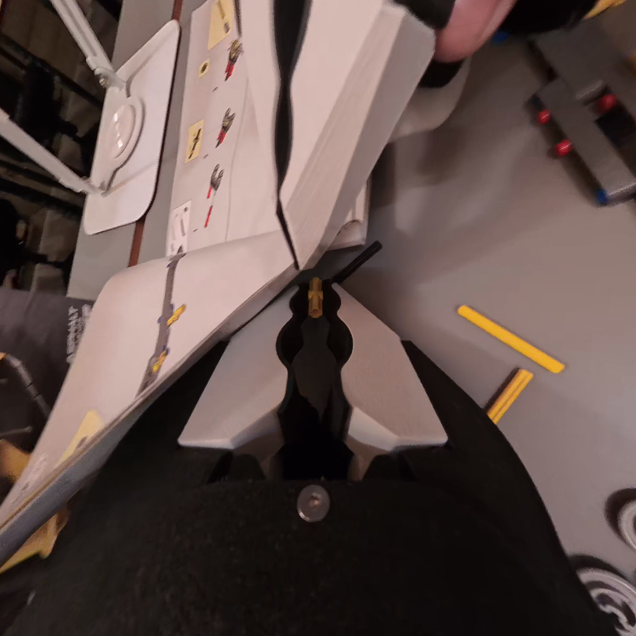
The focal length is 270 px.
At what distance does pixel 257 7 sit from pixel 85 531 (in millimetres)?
121

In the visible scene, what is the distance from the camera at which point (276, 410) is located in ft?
0.231

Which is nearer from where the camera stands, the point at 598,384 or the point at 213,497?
the point at 213,497

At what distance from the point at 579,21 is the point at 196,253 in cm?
19.9

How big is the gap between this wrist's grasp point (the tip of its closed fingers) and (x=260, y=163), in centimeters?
10.9

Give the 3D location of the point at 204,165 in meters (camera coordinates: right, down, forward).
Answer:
(-0.095, -0.128, 0.223)

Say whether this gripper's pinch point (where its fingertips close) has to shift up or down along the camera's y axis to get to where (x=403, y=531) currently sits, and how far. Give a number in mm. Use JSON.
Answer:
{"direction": "down", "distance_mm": 51}

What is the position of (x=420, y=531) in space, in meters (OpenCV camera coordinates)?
(0.018, 0.037, 0.046)

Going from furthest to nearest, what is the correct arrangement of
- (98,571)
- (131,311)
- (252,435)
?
(131,311)
(252,435)
(98,571)

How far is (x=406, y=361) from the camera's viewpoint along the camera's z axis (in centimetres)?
8.7

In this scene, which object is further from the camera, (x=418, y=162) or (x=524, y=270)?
(x=418, y=162)

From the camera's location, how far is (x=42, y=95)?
1559 millimetres

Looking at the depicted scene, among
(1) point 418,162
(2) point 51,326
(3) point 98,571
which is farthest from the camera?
(2) point 51,326

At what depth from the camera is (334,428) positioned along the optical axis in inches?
5.03

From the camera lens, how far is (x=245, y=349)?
9.3 cm

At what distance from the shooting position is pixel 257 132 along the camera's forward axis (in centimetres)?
19.5

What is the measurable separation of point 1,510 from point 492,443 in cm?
25.0

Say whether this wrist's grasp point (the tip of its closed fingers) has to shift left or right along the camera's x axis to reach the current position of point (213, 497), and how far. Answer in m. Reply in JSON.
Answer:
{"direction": "left", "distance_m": 0.020}

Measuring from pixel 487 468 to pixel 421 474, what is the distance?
1.5 centimetres

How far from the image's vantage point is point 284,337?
0.322 feet

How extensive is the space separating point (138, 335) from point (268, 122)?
0.137 metres

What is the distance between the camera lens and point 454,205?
123 millimetres

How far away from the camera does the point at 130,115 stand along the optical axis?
0.298 meters

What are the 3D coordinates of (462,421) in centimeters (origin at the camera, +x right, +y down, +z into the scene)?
(3.7, 2.7, 6.9)

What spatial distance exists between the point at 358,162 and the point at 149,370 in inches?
5.38

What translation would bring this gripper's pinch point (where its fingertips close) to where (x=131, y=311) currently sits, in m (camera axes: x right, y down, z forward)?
(-0.118, 0.010, 0.017)

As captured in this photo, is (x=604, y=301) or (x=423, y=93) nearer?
(x=423, y=93)
